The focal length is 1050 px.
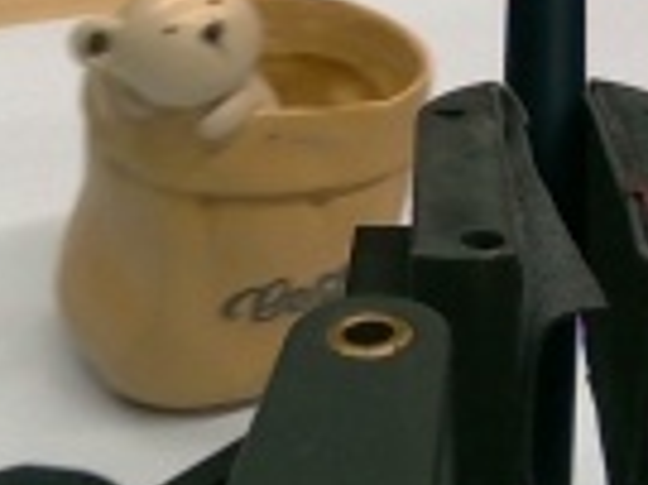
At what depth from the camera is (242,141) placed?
0.21 m

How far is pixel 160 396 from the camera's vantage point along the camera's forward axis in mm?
240

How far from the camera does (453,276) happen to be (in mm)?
69

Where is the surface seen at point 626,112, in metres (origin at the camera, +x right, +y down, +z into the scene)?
(0.026, -0.011, 0.085)

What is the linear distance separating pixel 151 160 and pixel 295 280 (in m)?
0.04

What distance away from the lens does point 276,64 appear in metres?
0.27

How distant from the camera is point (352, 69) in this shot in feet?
0.86

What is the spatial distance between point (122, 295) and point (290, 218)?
0.04m

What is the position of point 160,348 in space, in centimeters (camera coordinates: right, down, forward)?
(-3.4, 2.2, 23.3)

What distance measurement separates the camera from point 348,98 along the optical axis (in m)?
0.27

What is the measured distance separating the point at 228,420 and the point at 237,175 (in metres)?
0.06

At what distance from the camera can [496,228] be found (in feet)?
0.23

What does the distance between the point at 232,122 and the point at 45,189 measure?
0.441 feet

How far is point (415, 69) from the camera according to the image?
0.787 ft

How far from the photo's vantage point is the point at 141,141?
21.2 cm

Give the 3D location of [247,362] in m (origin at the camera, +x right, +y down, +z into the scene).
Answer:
(-0.016, 0.026, 0.239)
